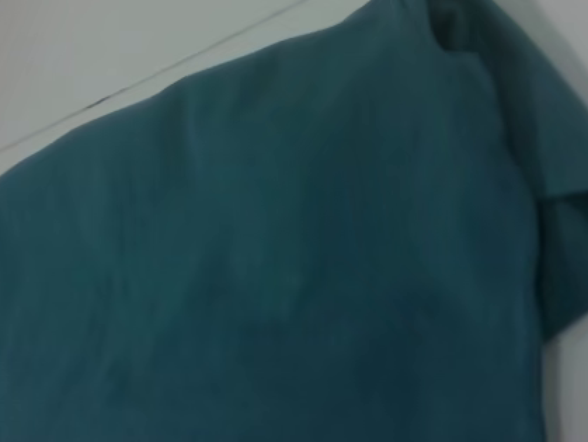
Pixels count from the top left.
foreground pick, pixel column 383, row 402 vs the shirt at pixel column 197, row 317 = pixel column 383, row 402
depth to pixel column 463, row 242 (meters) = 0.269
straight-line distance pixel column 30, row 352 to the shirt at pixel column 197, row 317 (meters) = 0.094
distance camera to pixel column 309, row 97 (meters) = 0.335
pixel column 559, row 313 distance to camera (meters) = 0.258
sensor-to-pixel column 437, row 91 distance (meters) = 0.296
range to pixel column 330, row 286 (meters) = 0.293
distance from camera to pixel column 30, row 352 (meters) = 0.368
